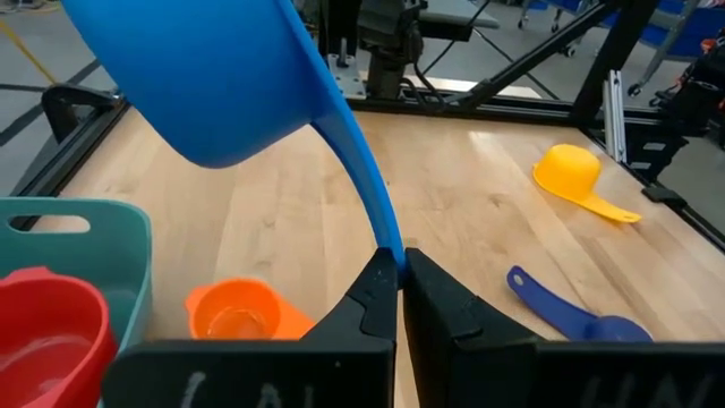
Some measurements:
What distance separates the spot at (x=254, y=22) from the spot at (x=392, y=93) in inches? Roughly is fine. Don't use digits. Twenty inches.
Give the depth of the spot at (x=254, y=22) relative to the camera. (in inches) Roughly is fine. Don't use digits. Four inches.
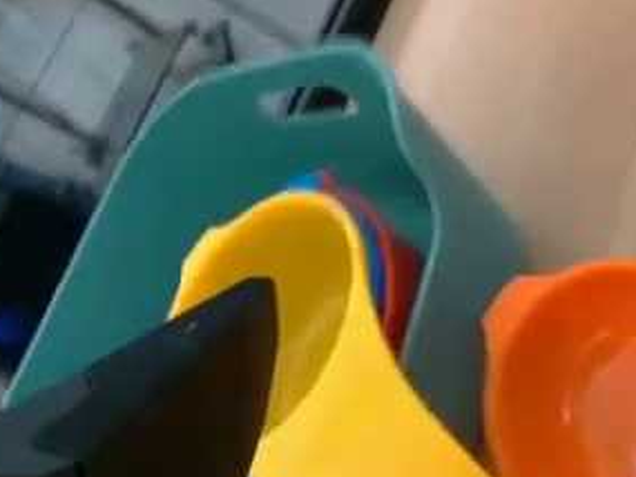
What distance separates the spot at (x=583, y=43) from the spot at (x=282, y=181) in inches? Roughly is fine. Don't use digits. Five inches.
Give the depth of the spot at (x=30, y=212) relative to the camera. (in inches) Roughly is fine. Don't use digits. Eighty-five inches.
